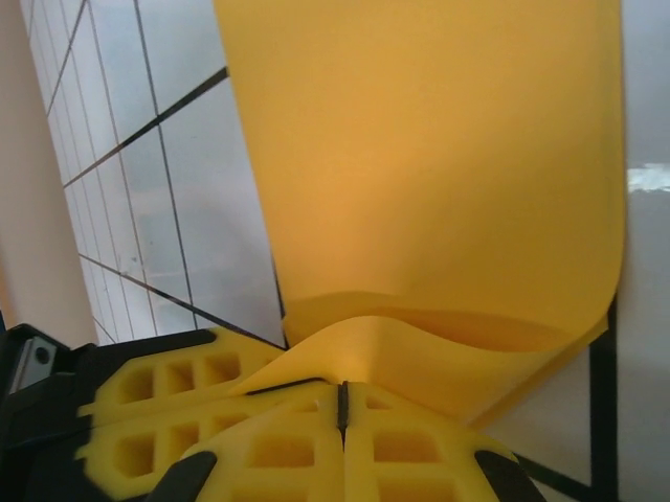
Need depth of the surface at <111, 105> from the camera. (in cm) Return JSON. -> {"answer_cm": 27.9}
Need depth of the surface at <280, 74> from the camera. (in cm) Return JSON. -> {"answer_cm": 11.7}
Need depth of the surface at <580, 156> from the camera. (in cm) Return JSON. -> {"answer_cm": 6.1}
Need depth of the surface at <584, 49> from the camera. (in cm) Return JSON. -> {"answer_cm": 5.8}
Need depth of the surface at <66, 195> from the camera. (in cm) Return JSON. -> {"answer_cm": 59.7}
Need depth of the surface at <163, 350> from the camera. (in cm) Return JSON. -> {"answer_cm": 12.6}
